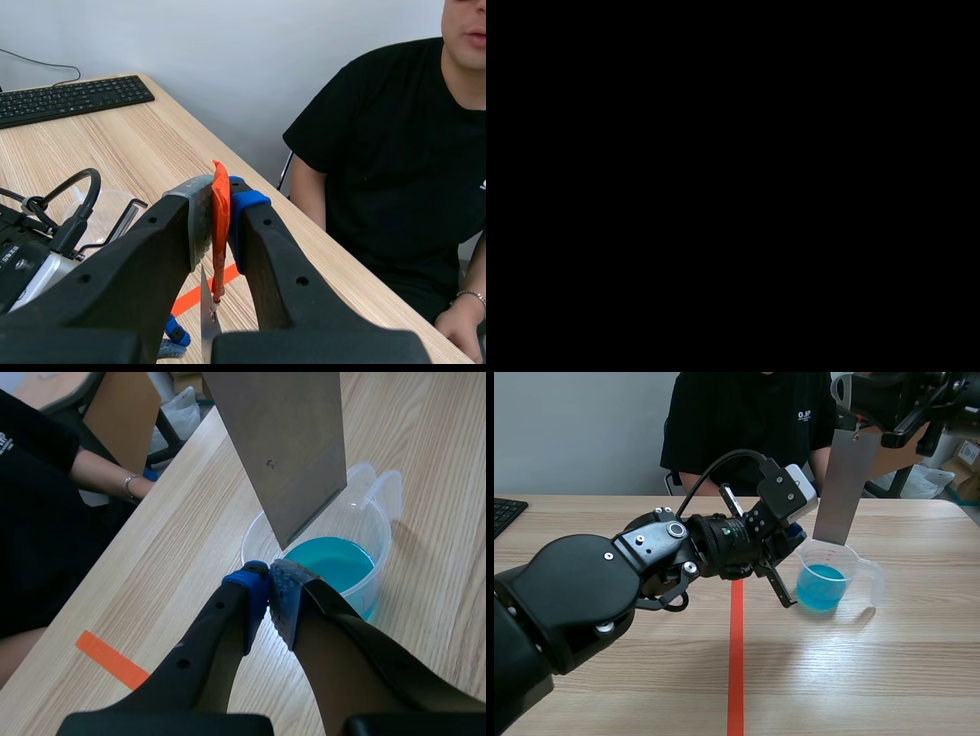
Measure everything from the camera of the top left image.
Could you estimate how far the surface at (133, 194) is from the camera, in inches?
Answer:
20.4 in
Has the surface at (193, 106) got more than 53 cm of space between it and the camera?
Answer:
yes
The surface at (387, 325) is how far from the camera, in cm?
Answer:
42.1 cm
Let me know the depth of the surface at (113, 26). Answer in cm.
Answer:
76.4 cm
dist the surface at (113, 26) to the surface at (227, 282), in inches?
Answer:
28.2 in
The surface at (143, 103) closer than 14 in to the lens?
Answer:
no
